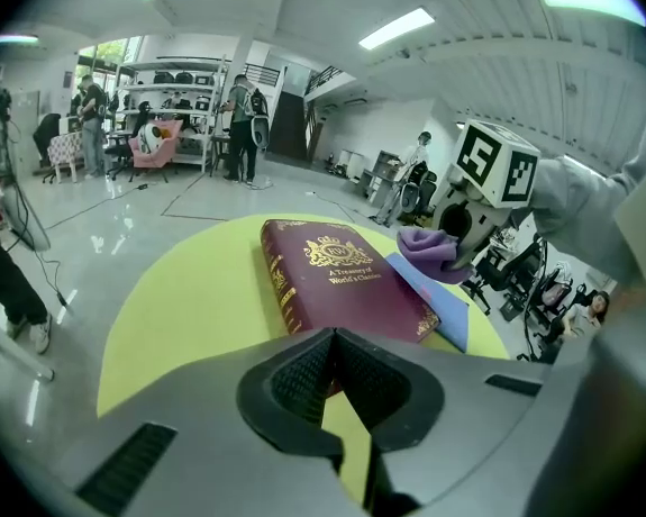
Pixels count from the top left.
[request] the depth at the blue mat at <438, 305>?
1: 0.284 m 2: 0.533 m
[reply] 1
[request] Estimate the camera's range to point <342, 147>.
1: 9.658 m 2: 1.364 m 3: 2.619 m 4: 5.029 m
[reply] 4
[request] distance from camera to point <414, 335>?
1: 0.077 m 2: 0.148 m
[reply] 2
